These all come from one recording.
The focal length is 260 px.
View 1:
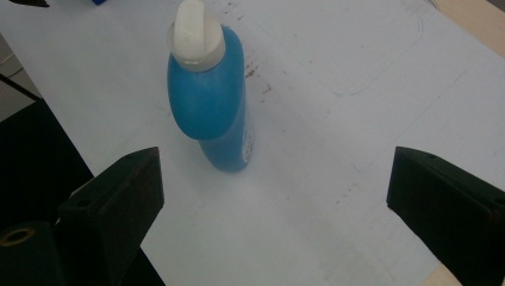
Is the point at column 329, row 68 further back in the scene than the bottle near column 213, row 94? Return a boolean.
true
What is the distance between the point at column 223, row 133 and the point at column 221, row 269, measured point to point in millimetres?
208 millimeters
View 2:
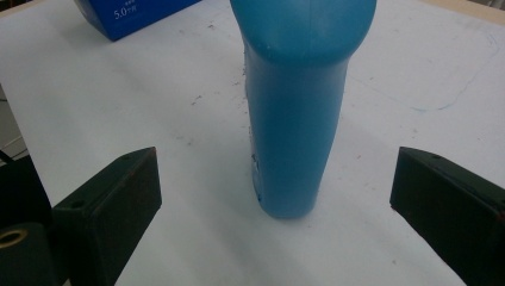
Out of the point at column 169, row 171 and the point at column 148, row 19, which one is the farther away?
the point at column 148, row 19
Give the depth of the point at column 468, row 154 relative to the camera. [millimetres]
251 millimeters
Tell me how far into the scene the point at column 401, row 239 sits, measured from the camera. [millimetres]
213 millimeters
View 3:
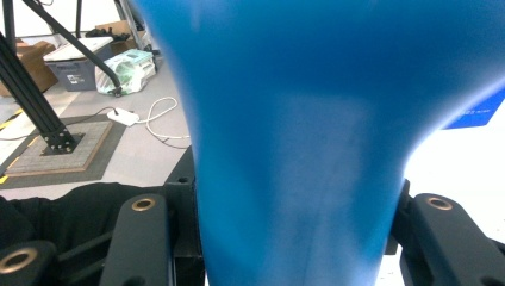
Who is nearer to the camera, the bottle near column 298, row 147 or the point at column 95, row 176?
the bottle near column 298, row 147
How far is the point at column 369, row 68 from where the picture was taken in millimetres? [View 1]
366 millimeters
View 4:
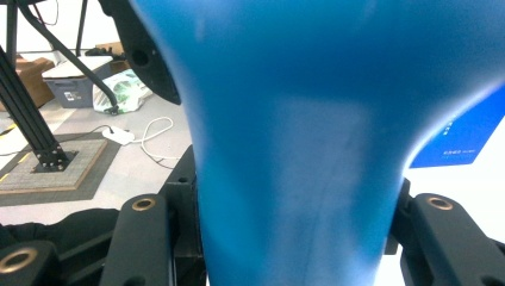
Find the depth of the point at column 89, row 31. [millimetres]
3487 millimeters
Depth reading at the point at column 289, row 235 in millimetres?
64 millimeters
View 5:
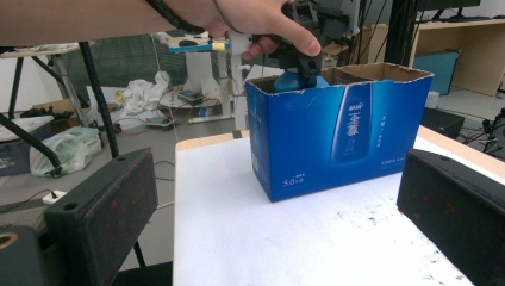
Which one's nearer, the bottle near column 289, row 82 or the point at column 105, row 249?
the point at column 105, row 249
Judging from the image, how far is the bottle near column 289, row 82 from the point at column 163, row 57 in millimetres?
3378 millimeters
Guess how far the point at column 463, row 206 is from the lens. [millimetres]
69 millimeters
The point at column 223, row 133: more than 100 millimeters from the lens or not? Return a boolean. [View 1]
true
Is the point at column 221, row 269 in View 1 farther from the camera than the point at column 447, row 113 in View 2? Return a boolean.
true
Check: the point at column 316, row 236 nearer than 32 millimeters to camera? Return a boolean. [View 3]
false
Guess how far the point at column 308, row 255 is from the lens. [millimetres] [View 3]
68 millimeters
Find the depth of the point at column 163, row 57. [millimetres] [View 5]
3338 millimeters
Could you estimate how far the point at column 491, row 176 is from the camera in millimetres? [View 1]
318 millimeters
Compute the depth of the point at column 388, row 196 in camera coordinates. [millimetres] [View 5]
416 millimeters
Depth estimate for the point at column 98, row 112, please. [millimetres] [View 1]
393 millimeters
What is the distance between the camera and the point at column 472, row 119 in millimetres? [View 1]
335 millimeters
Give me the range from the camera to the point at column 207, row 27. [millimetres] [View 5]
278 millimeters
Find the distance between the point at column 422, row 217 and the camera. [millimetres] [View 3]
65 millimeters
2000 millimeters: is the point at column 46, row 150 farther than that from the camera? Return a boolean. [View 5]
true
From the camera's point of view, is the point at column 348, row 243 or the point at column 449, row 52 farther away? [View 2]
the point at column 449, row 52
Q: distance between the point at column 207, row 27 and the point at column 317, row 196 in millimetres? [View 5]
307 millimeters
